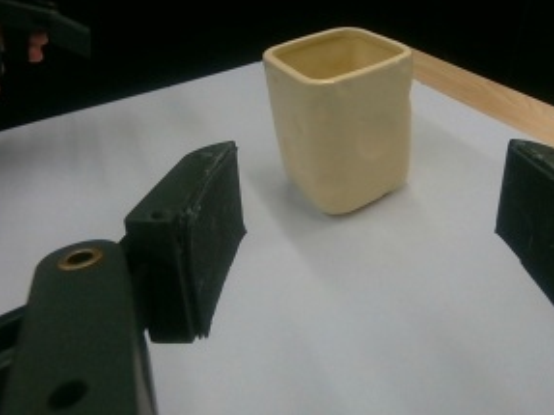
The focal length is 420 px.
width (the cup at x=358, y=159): 0.098 metres
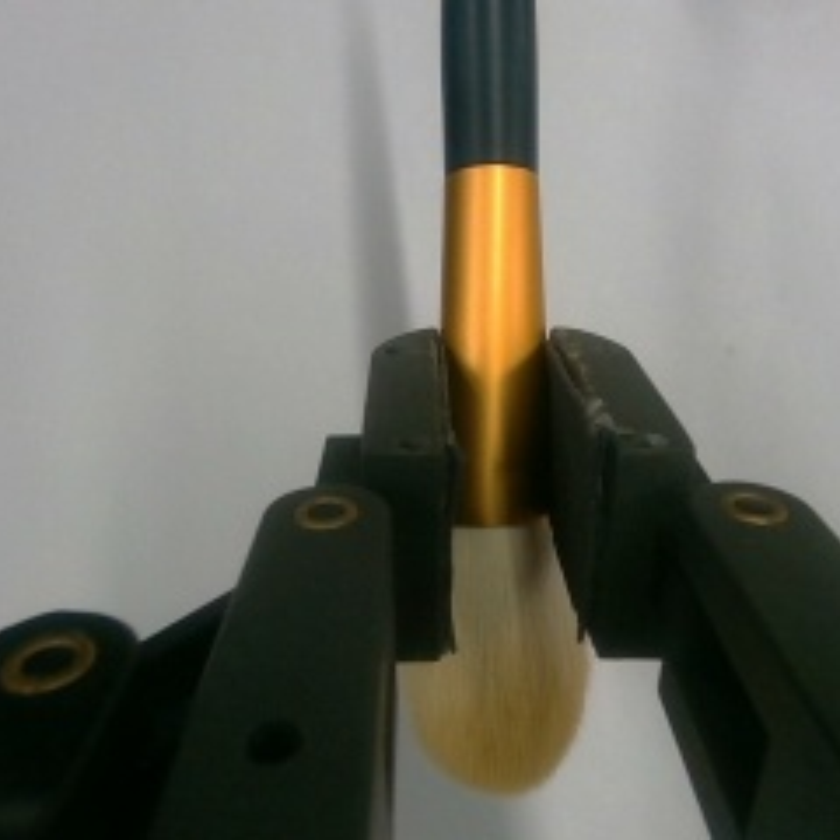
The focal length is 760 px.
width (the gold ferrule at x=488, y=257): 0.011 metres
